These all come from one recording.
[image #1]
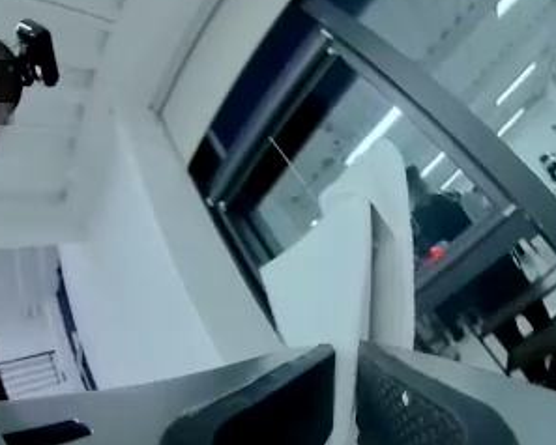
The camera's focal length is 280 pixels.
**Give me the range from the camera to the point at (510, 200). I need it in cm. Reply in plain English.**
Approximately 52.0 cm.

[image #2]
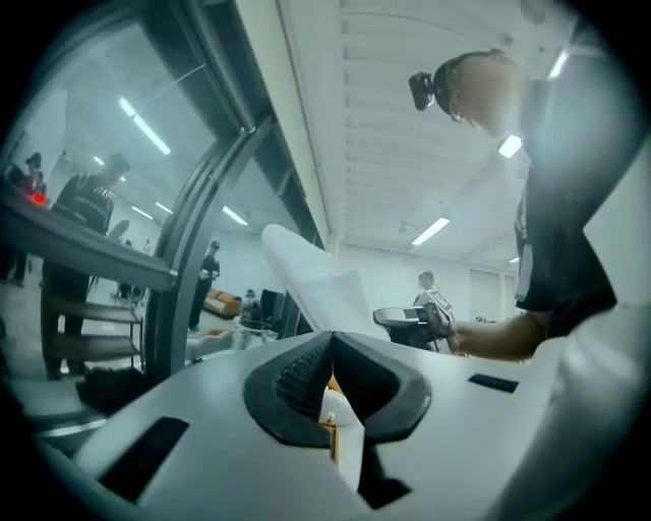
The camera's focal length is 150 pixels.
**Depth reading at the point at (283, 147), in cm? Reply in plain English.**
About 97.0 cm.

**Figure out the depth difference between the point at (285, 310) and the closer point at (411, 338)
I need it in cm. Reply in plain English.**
The gap is 187.0 cm.

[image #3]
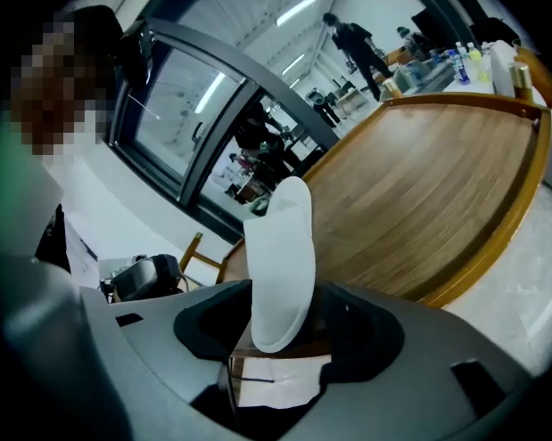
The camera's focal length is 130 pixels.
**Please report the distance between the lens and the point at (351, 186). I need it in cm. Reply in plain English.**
Roughly 16.0 cm from the viewpoint.

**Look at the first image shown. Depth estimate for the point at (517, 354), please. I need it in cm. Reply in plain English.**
Looks like 103.4 cm.

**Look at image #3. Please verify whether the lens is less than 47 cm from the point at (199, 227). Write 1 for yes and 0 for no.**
0

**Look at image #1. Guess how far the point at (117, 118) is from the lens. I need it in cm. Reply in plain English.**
Roughly 140.3 cm.

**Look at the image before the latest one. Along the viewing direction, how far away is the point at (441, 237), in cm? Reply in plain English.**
Approximately 312.5 cm.

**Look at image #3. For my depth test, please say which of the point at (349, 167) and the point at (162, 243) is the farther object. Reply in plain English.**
Farther: the point at (162, 243)

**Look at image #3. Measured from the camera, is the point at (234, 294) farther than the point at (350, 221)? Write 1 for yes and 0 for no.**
0

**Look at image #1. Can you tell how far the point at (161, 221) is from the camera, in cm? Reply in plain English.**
Its depth is about 109.4 cm.

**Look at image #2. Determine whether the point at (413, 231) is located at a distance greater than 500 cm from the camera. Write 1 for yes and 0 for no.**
0

